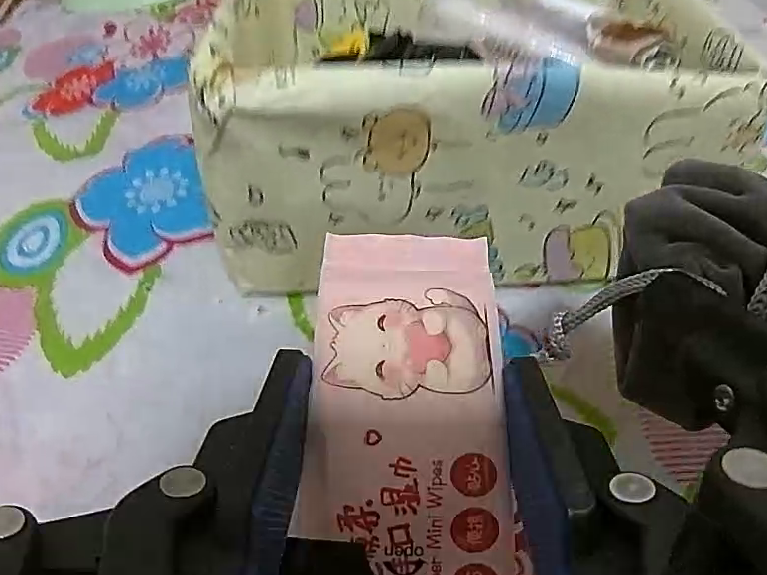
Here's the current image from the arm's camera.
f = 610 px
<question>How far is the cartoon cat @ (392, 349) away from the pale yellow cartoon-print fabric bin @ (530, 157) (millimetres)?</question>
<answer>Around 89 mm, point to point.</answer>
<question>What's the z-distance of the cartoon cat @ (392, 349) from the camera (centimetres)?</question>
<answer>It's 12.3 cm away.</answer>
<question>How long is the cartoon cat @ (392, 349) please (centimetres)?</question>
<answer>It's 3.3 cm long.</answer>
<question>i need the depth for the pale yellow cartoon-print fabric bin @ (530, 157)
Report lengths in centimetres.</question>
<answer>About 18.7 cm.</answer>
